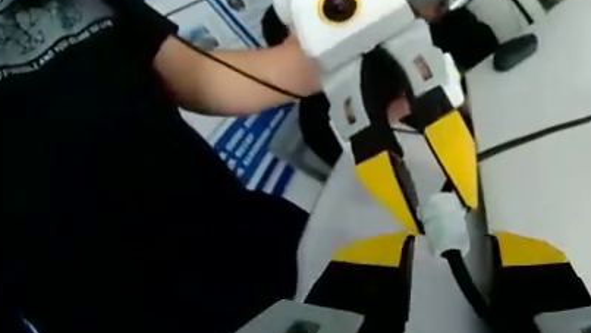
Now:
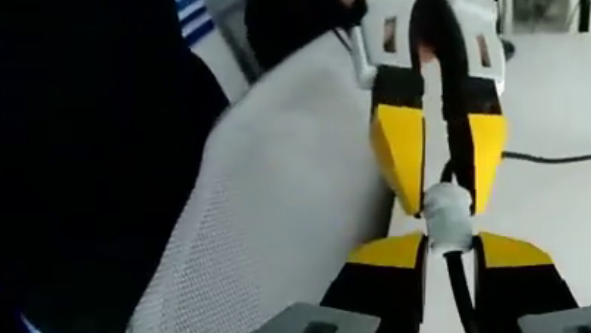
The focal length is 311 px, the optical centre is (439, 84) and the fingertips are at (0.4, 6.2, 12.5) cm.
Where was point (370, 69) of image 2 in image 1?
[347, 144]
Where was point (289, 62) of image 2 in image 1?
[339, 164]
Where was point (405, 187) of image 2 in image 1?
[402, 215]
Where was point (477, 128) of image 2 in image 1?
[434, 135]
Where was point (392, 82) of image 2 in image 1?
[361, 144]
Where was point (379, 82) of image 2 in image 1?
[354, 150]
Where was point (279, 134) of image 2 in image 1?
[356, 222]
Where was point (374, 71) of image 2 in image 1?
[349, 143]
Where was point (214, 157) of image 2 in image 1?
[306, 263]
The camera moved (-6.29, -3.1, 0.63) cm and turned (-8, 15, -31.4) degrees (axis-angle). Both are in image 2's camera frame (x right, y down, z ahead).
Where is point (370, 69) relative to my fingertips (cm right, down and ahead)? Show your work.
Match in image 1: (347, 144)
Lens distortion: small
With the camera's turn undone = (347, 144) rotated by (8, -15, 31.4) degrees = (245, 19)
Shift in x = 245 - 370 = -125 px
Pixels from centre = 245 - 439 = -194 px
Depth = (focal length * move right - pixels from centre * move ahead) / shift = (311 * (-6.29) - (-194) * 0.63) / (-125) = (-1956.19 - (-122.22)) / (-125) = -1833.97 / (-125) = 14.7 cm
Right of the camera = (x - centre x) * depth / focal length = (370 - 439) * 14.7 / 311 = -3.3 cm
Down from the camera = (y - centre y) * depth / focal length = (69 - 84) * 14.7 / 311 = -0.7 cm
Offset = (right, down, depth) - fingertips = (-3.3, -0.7, 14.7) - (0.4, 6.2, 12.5) = (-3.7, -6.9, 2.2) cm
If I closed now, would that point be between the fingertips? no
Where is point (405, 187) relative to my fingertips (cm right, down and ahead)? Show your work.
Match in image 1: (402, 215)
Lens distortion: small
With the camera's turn undone = (402, 215) rotated by (8, -15, 31.4) degrees = (266, 116)
Shift in x = 266 - 405 = -139 px
Pixels from centre = 266 - 439 = -173 px
Depth = (focal length * move right - pixels from centre * move ahead) / shift = (311 * (-6.29) - (-173) * 0.63) / (-139) = (-1956.19 - (-108.99)) / (-139) = -1847.2 / (-139) = 13.3 cm
Right of the camera ~ -1.5 cm
Down from the camera ~ 4.6 cm
Offset = (right, down, depth) - fingertips = (-1.5, 4.6, 13.3) - (0.4, 6.2, 12.5) = (-1.9, -1.6, 0.8) cm
If I closed now, would that point be between the fingertips? maybe
